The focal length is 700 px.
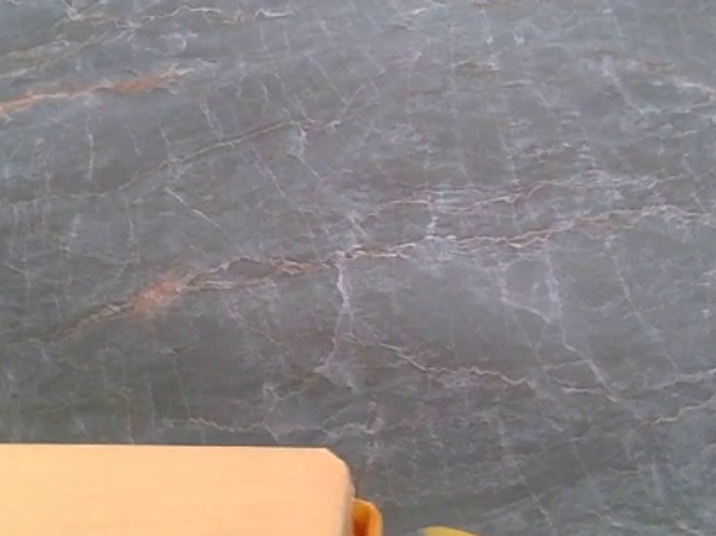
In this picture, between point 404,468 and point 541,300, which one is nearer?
point 404,468

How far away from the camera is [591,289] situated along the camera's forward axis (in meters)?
0.231

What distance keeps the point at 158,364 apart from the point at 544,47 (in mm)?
198

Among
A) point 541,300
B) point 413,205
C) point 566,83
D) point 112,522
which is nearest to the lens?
point 112,522

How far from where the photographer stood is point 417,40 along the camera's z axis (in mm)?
295

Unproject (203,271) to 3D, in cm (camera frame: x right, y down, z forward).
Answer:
(-5.2, 0.1, 23.9)

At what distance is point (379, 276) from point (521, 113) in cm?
9.2

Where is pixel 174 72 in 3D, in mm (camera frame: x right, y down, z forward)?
(-74, -79, 289)

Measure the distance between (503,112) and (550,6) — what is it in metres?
0.067

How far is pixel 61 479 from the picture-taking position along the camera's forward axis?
9.8cm

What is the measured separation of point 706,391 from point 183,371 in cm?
16.2

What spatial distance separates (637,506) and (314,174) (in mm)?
154

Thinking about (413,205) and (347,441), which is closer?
(347,441)

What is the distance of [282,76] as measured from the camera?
0.286 meters

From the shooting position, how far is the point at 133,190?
258 millimetres

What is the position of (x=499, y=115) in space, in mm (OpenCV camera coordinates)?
(55, -59, 272)

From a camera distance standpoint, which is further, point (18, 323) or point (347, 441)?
point (18, 323)

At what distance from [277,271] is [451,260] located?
0.059m

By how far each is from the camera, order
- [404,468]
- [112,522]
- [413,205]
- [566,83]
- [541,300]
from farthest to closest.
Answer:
[566,83]
[413,205]
[541,300]
[404,468]
[112,522]

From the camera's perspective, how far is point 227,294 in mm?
234

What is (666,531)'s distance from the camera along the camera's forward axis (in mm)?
190

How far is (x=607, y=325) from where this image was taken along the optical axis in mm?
224

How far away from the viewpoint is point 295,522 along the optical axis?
90mm
